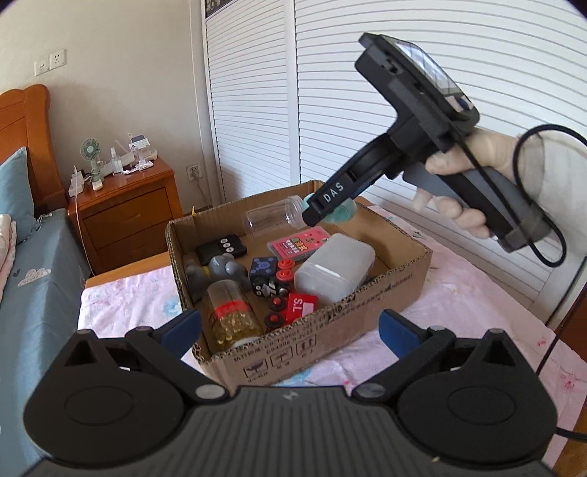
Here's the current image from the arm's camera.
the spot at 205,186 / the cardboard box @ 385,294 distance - 1.488m
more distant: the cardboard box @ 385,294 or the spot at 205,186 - The spot at 205,186
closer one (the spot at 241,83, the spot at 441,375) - The spot at 441,375
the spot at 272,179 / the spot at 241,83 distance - 0.424m
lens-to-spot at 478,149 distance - 0.134m
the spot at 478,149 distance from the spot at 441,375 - 0.144m
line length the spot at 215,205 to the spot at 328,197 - 1.541m
